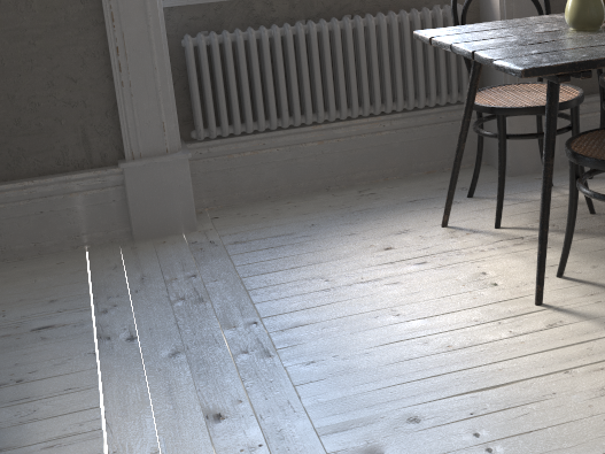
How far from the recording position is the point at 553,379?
2.58 m

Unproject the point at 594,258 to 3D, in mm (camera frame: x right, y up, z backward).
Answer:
(962, -105, -3300)

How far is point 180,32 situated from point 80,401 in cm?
175

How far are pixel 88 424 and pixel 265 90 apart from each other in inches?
73.3

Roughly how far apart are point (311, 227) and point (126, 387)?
126cm

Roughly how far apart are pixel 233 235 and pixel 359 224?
1.57ft

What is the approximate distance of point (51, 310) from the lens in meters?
3.39

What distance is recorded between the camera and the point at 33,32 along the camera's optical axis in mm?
3707

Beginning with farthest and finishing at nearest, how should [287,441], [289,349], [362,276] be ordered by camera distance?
1. [362,276]
2. [289,349]
3. [287,441]

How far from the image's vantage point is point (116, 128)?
12.7 feet

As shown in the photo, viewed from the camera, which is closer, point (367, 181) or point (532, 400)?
point (532, 400)

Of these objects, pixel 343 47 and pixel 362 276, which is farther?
pixel 343 47

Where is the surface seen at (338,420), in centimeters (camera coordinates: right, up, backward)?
(9, -47, -252)

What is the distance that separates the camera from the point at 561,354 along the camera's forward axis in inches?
106

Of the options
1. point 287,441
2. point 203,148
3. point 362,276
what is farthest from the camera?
point 203,148

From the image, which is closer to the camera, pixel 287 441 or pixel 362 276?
pixel 287 441

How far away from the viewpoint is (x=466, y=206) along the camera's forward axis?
393 cm

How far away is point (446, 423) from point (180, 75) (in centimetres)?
213

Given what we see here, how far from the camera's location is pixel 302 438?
2.45 meters

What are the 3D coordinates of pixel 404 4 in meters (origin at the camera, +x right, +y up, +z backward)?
(0.42, 0.93, -4.20)

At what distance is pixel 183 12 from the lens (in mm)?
4007

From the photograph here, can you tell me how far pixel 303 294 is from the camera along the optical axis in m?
3.28

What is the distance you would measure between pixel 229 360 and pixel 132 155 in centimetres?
125
